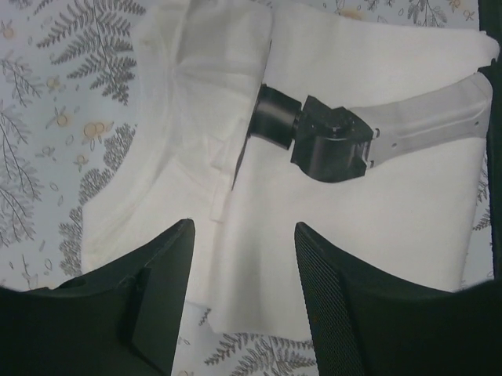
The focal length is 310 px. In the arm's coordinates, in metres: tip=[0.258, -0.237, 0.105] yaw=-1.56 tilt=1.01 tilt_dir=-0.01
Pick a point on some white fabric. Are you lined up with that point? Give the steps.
White fabric: pixel (403, 217)
Where the gripper would land if lowered straight down: (239, 229)
Error right in the picture ≈ 0.112 m
Error up in the picture ≈ 0.009 m
Picture right, in the arm's axes = (cos(yaw), sin(yaw)) = (cos(-1.56), sin(-1.56)) = (0.011, -1.000)
Picture up, in the arm's axes = (-sin(yaw), cos(yaw)) = (1.000, 0.011)
Move = error right × picture right + error up × picture up = 0.112 × (0.011, -1.000) + 0.009 × (1.000, 0.011) = (0.010, -0.112) m
New position = tip + move = (0.258, -0.237) + (0.010, -0.112) = (0.268, -0.349) m
Distance to move = √(0.010² + (-0.112)²) = 0.112 m
Lined up (within 0.02 m)? 0.112 ≥ 0.02, so no
